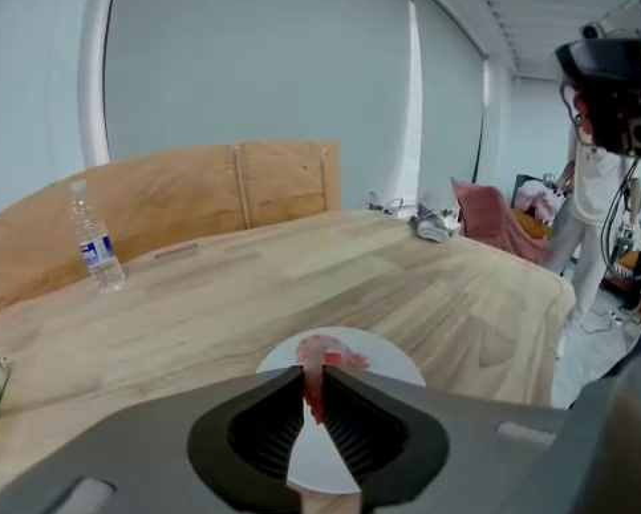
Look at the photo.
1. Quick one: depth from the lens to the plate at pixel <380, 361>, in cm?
17.5 centimetres
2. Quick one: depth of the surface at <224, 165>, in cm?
55.5 centimetres
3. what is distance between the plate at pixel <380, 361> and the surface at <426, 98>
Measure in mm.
2000 millimetres
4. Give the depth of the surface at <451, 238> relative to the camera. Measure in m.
0.512 metres
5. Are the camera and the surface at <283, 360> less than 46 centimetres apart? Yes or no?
Yes
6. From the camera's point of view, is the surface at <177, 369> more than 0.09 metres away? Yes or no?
Yes
